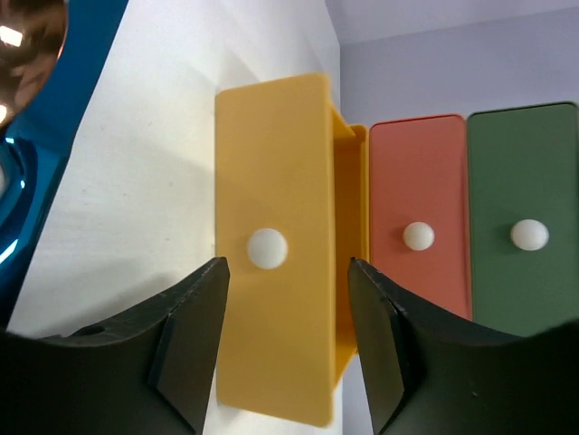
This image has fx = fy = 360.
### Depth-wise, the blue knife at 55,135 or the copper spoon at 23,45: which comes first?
That's the copper spoon.

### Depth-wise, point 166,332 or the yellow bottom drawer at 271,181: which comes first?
That's point 166,332.

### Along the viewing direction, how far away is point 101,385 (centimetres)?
Roughly 5.5 centimetres from the viewpoint.

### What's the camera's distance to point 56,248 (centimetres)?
Looks like 11.3 centimetres.

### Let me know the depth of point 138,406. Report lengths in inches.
The depth is 2.6 inches.

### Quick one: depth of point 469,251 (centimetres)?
I'd estimate 26.2 centimetres.

